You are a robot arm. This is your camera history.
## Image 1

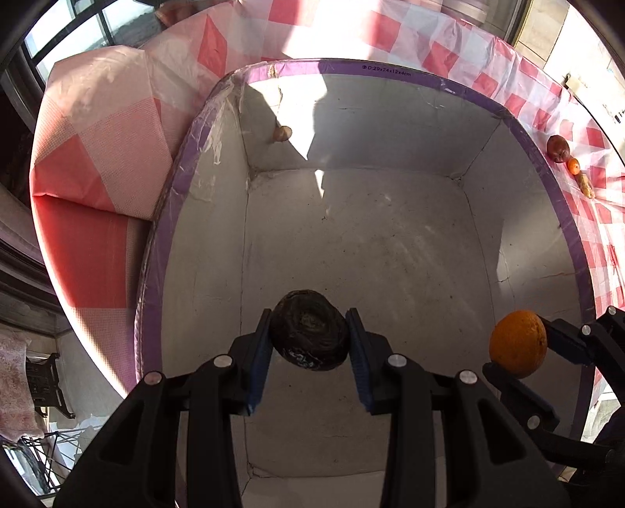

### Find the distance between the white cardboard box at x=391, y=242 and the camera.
The camera sees the white cardboard box at x=391, y=242 at a depth of 211 millimeters.

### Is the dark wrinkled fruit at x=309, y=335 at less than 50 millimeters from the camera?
no

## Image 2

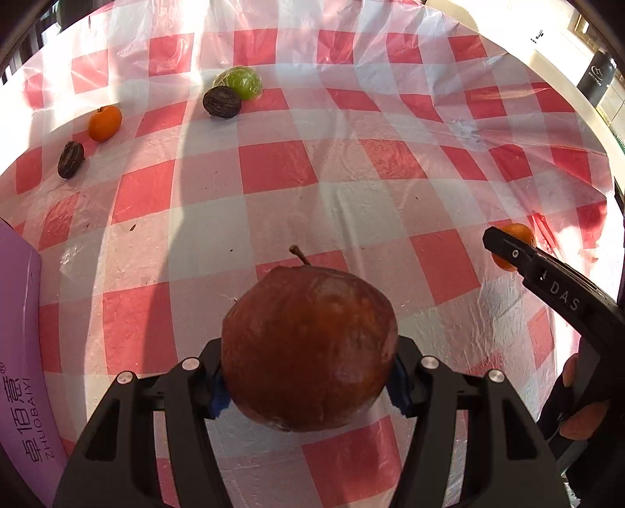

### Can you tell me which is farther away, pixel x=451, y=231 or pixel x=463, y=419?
Of pixel x=451, y=231 and pixel x=463, y=419, the one sitting further away is pixel x=451, y=231.

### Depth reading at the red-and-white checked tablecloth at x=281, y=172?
The depth of the red-and-white checked tablecloth at x=281, y=172 is 177 millimeters.

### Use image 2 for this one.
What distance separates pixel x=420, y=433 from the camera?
The distance between the lens and pixel x=420, y=433 is 48 millimeters.

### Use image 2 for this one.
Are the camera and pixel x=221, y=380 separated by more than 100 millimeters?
no

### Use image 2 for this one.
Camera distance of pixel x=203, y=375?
Looking through the camera, pixel x=203, y=375 is about 73 millimeters away.

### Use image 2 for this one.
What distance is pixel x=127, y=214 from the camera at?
In camera coordinates, pixel x=127, y=214 has a depth of 144 millimeters.

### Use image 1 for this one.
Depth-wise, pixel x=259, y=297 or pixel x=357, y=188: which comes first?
Checking pixel x=259, y=297 against pixel x=357, y=188, the one with less depth is pixel x=259, y=297.

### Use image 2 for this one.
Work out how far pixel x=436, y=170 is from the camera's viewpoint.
From the lens, pixel x=436, y=170 is about 212 millimeters away.

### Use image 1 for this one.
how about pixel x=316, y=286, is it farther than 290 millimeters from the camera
no

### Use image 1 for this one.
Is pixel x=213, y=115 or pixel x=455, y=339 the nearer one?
Looking at pixel x=213, y=115 and pixel x=455, y=339, the camera sits closer to pixel x=213, y=115.

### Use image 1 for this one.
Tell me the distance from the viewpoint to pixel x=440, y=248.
The distance between the camera and pixel x=440, y=248 comes out to 210 millimeters.

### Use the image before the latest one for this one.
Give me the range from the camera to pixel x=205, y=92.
From the lens, pixel x=205, y=92 is about 118 millimeters away.

